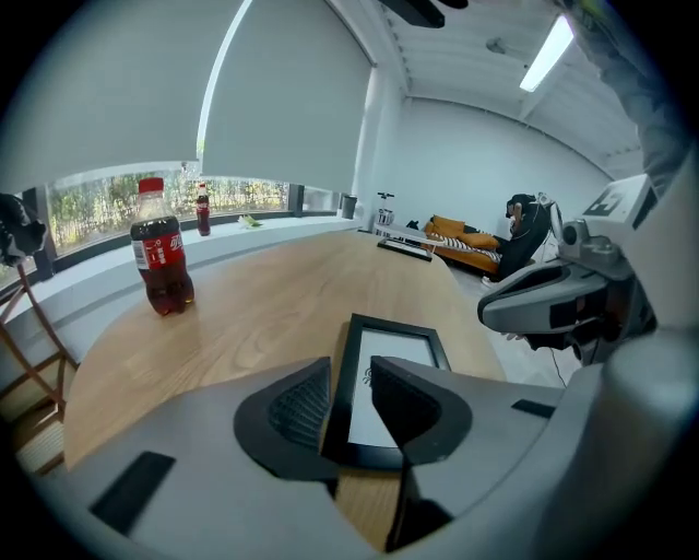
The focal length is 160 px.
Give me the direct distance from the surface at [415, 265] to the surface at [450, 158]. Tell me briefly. Best guess: 307.6 cm.
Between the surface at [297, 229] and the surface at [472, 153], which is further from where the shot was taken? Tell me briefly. It would be the surface at [472, 153].
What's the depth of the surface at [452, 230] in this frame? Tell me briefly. The depth is 244.8 cm.
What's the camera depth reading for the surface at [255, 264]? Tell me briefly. Around 31.8 cm.
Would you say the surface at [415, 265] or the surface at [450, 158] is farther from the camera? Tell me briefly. My answer is the surface at [450, 158].
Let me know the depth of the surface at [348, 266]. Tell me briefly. 38.6 cm, roughly.
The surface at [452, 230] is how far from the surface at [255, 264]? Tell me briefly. Looks like 298.1 cm.
